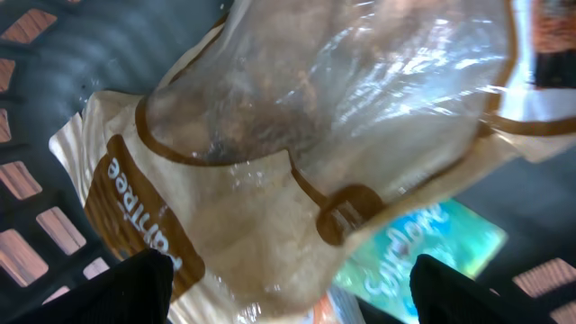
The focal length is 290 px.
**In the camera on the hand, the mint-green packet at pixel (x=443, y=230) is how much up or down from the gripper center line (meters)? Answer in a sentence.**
You need 0.002 m up.

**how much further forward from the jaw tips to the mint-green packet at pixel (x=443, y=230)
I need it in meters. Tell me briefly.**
0.015 m from the fingertips.

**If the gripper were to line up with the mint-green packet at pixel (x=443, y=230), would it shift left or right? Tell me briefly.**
Confirmed: right.

